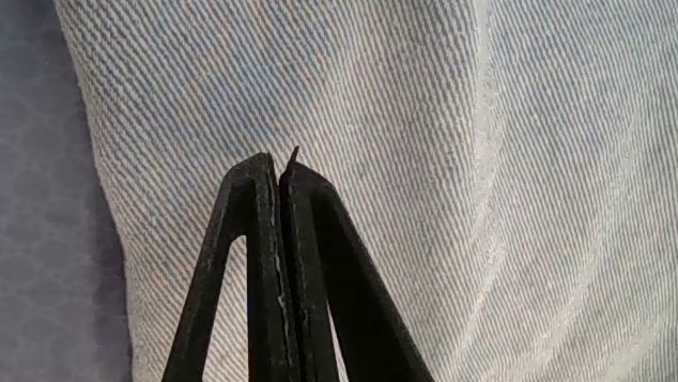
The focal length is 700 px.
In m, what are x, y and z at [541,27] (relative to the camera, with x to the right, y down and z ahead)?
(0.044, -0.036, 0.165)

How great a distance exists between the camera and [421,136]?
140mm

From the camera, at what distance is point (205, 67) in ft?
0.366

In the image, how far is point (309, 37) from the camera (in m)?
0.118

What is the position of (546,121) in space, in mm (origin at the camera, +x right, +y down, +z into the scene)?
(49, -17, 179)

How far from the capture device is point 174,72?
0.109m

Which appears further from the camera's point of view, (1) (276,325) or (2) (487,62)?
(2) (487,62)

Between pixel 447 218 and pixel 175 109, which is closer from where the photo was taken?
pixel 175 109

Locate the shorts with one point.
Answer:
[491,77]

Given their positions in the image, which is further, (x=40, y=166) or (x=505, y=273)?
(x=505, y=273)

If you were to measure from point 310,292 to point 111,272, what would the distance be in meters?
0.064

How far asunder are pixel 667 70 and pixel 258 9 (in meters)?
0.125

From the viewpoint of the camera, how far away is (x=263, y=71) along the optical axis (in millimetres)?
117

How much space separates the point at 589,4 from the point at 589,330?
0.116 m

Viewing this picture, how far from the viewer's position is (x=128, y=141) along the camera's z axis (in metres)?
0.112

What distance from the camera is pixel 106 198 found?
123mm

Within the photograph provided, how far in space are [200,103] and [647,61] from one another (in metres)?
0.125

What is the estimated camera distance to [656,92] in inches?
7.69
